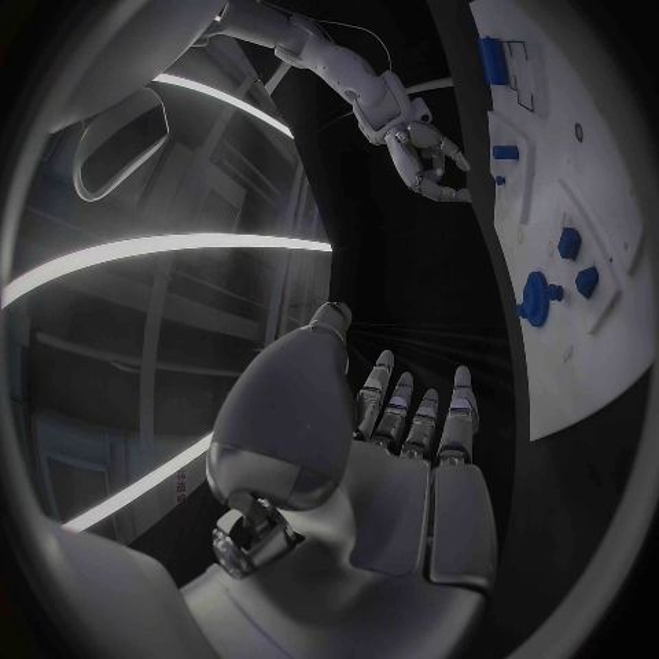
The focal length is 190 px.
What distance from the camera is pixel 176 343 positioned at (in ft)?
5.635

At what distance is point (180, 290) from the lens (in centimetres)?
174.8

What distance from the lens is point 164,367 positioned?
62.58 inches

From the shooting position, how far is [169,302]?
163.9cm

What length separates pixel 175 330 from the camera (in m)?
1.701

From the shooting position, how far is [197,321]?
191.5 centimetres
